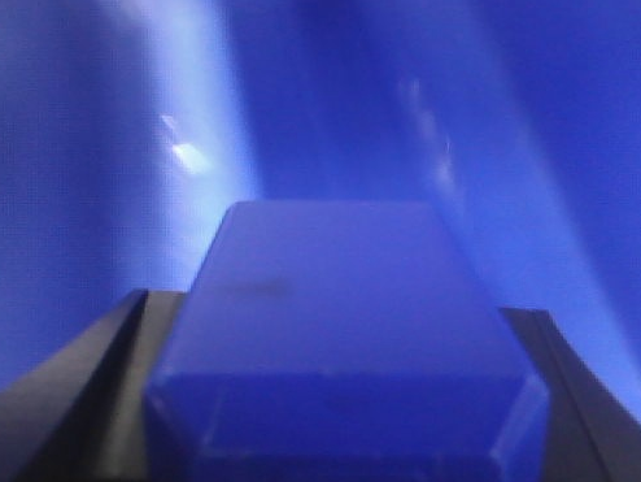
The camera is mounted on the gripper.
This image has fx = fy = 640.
Find the depth of the point at (280,164). Measure in mm.
~405 mm
Which is closer: the point at (543,481), the point at (487,221)?
The point at (543,481)
What's the front-to-back distance from the point at (39,370) to the point at (578,165), relative to the camera? Measure in mm.
~296 mm
Tell me whether the point at (431,114) is closer to the camera than the point at (108,400).
No
